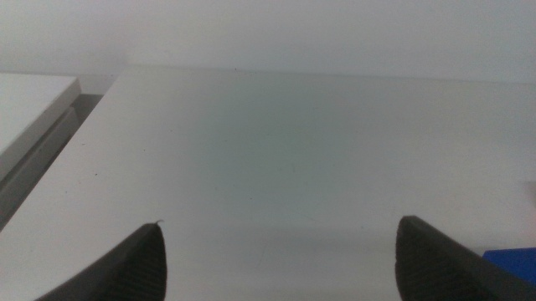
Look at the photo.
**I want to touch the blue cube at (x=512, y=263). How should I move, in my own frame?
A. right by 16.2 centimetres; down by 9.7 centimetres; forward by 11.0 centimetres
B. left by 16.2 centimetres; up by 9.7 centimetres; forward by 11.0 centimetres
C. right by 16.2 centimetres; up by 9.7 centimetres; forward by 11.0 centimetres
D. left by 16.2 centimetres; down by 9.7 centimetres; forward by 11.0 centimetres**
A

